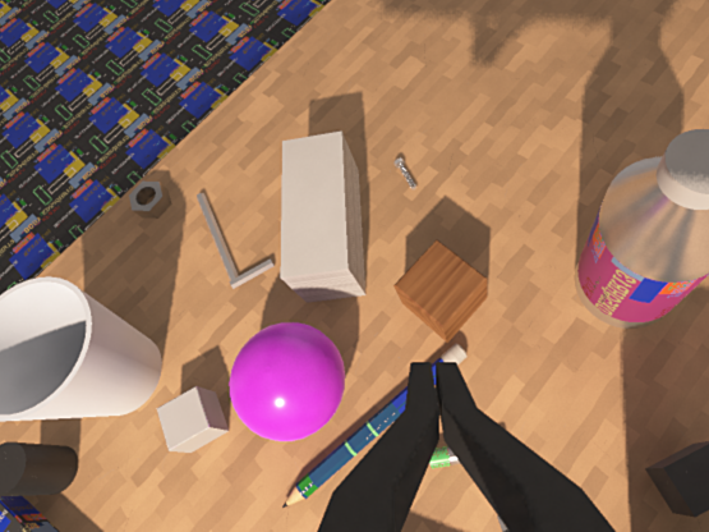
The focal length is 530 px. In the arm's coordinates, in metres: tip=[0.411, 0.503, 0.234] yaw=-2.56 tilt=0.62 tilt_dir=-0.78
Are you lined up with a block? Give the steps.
Block: pixel (442, 289)
Going straight down, the gripper lands at: (463, 431)
Offset right in the image ≈ -0.005 m
Offset up in the image ≈ 0.075 m
Image right, in the arm's axes = (cos(yaw), sin(yaw)) = (cos(-2.56), sin(-2.56)) = (-0.836, -0.549)
Image up, in the arm's axes = (-sin(yaw), cos(yaw)) = (0.549, -0.836)
Move = offset right × image right + offset up × image up = -0.005 × (-0.836, -0.549) + 0.075 × (0.549, -0.836) = (0.045, -0.060) m
Target = tip + move = (0.411, 0.503) + (0.045, -0.060) = (0.456, 0.443) m
Length of the move = √(0.045² + (-0.060)²) = 0.075 m
Lined up (within 0.02 m)? 0.075 ≥ 0.02, so no
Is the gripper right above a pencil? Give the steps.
Pencil: pixel (360, 438)
Going straight down, the gripper lands at: (463, 431)
Offset right in the image ≈ -0.060 m
Offset up in the image ≈ -0.002 m
Image right, in the arm's axes = (cos(yaw), sin(yaw)) = (cos(-2.56), sin(-2.56)) = (-0.836, -0.549)
Image up, in the arm's axes = (-sin(yaw), cos(yaw)) = (0.549, -0.836)
Move = offset right × image right + offset up × image up = -0.060 × (-0.836, -0.549) + (-0.002) × (0.549, -0.836) = (0.049, 0.035) m
Target = tip + move = (0.411, 0.503) + (0.049, 0.035) = (0.460, 0.538) m
Length of the move = √(0.049² + 0.035²) = 0.060 m
Lined up (within 0.02 m)? 0.060 ≥ 0.02, so no
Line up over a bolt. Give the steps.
Bolt: pixel (405, 173)
Going straight down, the gripper lands at: (463, 431)
Offset right in the image ≈ -0.029 m
Offset up in the image ≈ 0.178 m
Image right, in the arm's axes = (cos(yaw), sin(yaw)) = (cos(-2.56), sin(-2.56)) = (-0.836, -0.549)
Image up, in the arm's axes = (-sin(yaw), cos(yaw)) = (0.549, -0.836)
Move = offset right × image right + offset up × image up = -0.029 × (-0.836, -0.549) + 0.178 × (0.549, -0.836) = (0.122, -0.133) m
Target = tip + move = (0.411, 0.503) + (0.122, -0.133) = (0.533, 0.370) m
Length of the move = √(0.122² + (-0.133)²) = 0.180 m
Lined up to begin with (within 0.02 m)? 0.180 ≥ 0.02, so no
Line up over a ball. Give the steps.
Ball: pixel (288, 381)
Going straight down, the gripper lands at: (463, 431)
Offset right in the image ≈ -0.088 m
Offset up in the image ≈ 0.022 m
Image right, in the arm's axes = (cos(yaw), sin(yaw)) = (cos(-2.56), sin(-2.56)) = (-0.836, -0.549)
Image up, in the arm's axes = (-sin(yaw), cos(yaw)) = (0.549, -0.836)
Move = offset right × image right + offset up × image up = -0.088 × (-0.836, -0.549) + 0.022 × (0.549, -0.836) = (0.086, 0.030) m
Target = tip + move = (0.411, 0.503) + (0.086, 0.030) = (0.497, 0.533) m
Length of the move = √(0.086² + 0.030²) = 0.091 m
Lined up to begin with (within 0.02 m)? 0.091 ≥ 0.02, so no
